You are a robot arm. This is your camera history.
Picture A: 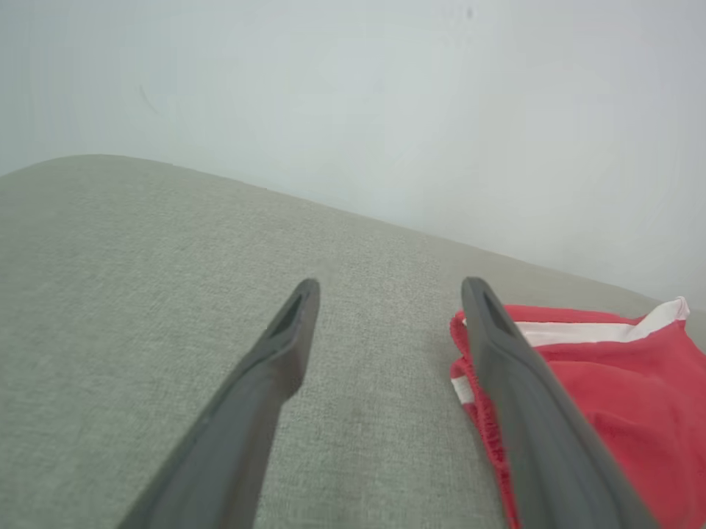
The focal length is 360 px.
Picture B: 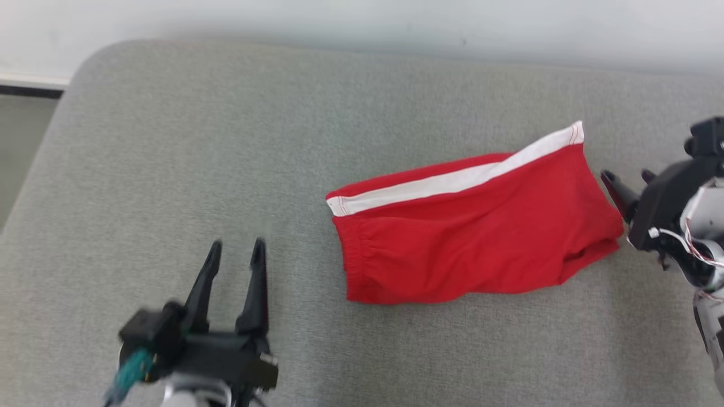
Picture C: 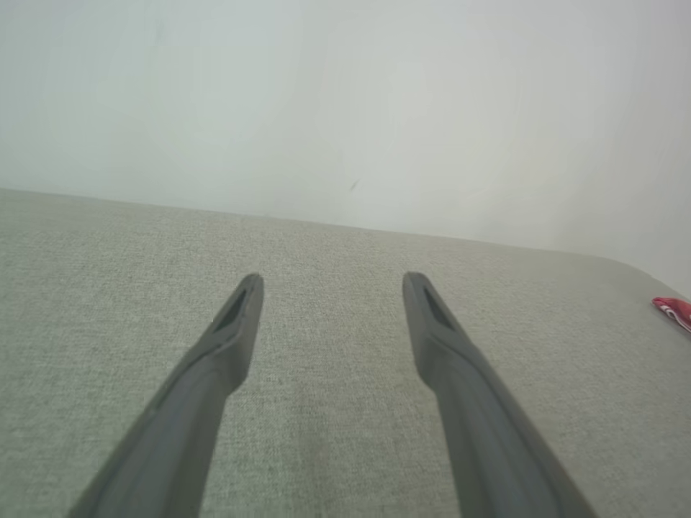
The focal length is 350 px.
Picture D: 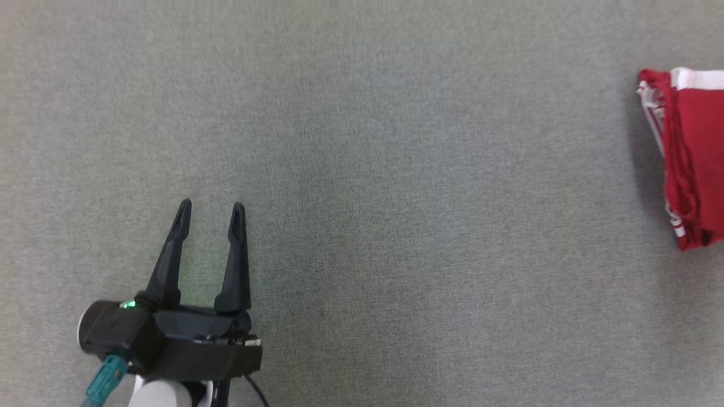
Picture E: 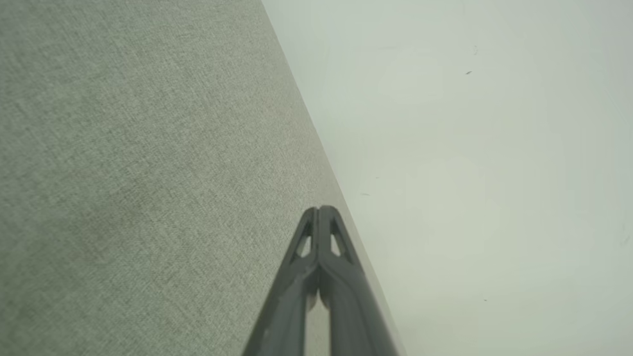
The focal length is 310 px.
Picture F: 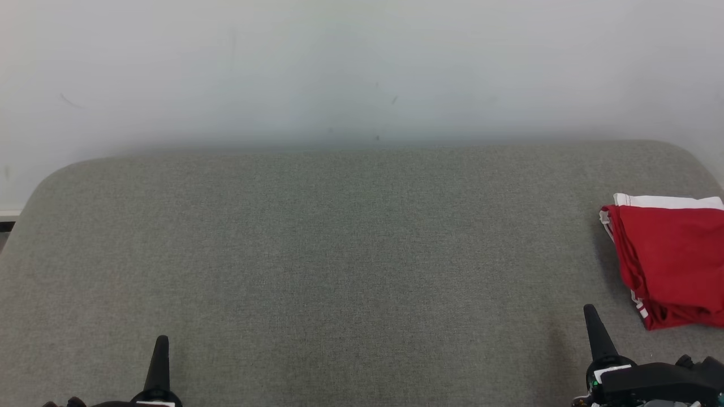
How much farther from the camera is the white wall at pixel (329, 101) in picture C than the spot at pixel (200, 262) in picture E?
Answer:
29 cm
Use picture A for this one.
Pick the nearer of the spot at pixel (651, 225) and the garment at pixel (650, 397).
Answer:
The garment at pixel (650, 397)
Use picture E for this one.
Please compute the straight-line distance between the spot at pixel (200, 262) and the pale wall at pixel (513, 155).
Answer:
Roughly 62 cm
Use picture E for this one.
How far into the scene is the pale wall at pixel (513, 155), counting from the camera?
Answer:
Roughly 60 cm
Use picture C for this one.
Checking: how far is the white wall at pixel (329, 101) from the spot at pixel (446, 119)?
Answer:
Roughly 18 cm
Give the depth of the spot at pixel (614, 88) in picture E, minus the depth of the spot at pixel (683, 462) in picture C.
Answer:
32 cm
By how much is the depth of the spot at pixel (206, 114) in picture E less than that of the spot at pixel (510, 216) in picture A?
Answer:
34 cm
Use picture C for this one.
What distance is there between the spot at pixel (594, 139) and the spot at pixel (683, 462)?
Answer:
Roughly 60 cm
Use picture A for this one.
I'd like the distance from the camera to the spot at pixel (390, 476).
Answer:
Roughly 17 cm
